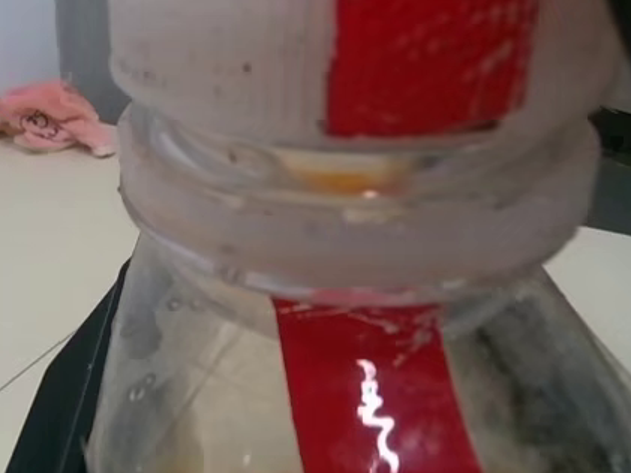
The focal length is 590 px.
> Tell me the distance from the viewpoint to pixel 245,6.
66 mm
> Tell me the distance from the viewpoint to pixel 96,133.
664 mm
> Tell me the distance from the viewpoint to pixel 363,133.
73 mm
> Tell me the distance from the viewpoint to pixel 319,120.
73 mm
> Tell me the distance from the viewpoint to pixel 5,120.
644 mm
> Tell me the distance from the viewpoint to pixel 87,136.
656 mm
